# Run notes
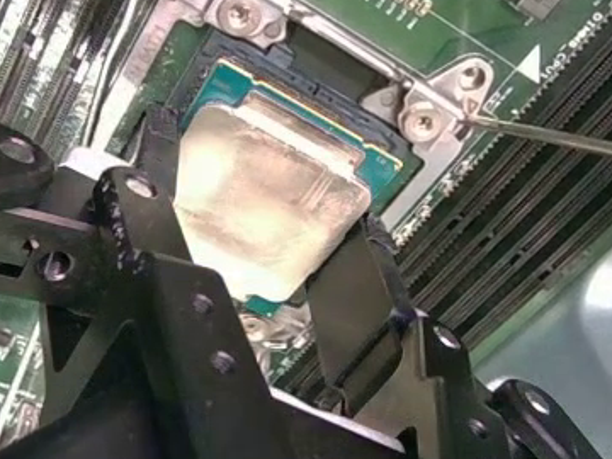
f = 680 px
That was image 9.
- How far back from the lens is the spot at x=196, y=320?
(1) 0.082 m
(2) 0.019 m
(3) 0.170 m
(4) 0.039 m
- 1
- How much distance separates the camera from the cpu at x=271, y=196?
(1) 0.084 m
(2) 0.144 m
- 2
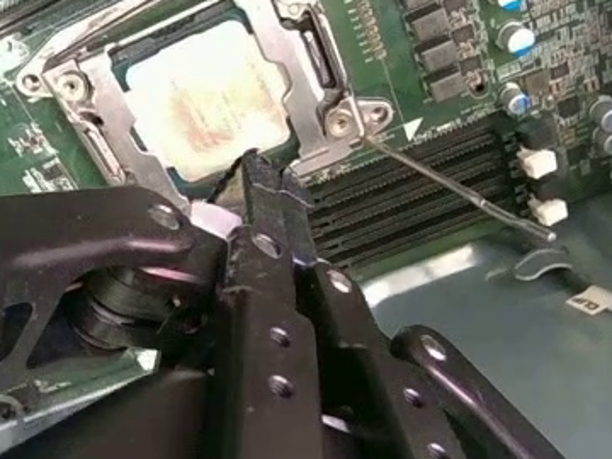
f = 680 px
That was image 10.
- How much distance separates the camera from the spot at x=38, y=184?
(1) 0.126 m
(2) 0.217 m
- 2
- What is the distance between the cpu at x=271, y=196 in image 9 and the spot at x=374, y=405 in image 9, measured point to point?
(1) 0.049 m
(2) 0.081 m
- 1
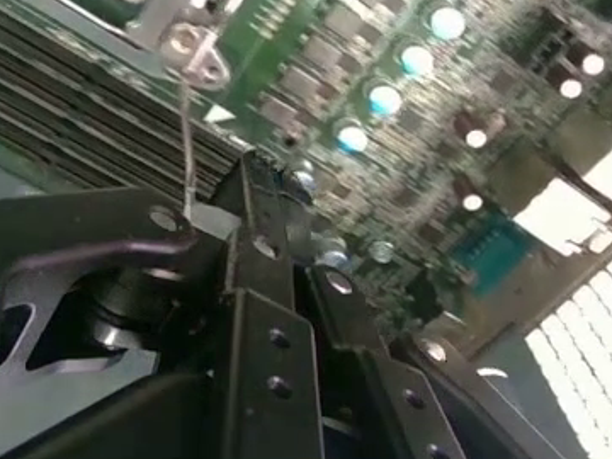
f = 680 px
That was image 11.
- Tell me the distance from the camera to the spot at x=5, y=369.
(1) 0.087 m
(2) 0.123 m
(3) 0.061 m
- 1
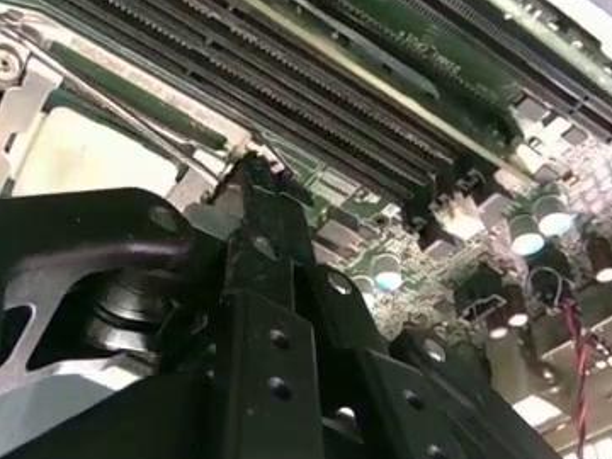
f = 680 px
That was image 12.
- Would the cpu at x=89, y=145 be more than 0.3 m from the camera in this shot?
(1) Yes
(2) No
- 2
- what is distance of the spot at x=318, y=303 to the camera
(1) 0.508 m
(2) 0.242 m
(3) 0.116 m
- 3
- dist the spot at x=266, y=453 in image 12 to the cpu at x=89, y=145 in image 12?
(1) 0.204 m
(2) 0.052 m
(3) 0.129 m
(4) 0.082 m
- 3
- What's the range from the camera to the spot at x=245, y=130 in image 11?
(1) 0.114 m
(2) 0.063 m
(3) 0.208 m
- 3
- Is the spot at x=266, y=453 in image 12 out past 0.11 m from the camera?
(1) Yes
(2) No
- 2
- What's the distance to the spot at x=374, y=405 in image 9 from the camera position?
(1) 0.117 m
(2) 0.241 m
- 1
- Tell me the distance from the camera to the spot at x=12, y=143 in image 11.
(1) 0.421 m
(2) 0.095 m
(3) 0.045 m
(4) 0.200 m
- 4
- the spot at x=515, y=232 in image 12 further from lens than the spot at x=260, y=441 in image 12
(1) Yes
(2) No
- 1
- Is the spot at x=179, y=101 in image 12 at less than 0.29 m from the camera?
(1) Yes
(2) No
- 1
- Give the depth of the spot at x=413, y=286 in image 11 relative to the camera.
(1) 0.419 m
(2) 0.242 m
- 2
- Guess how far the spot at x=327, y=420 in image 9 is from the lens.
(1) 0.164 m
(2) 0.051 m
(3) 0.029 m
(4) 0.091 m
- 4
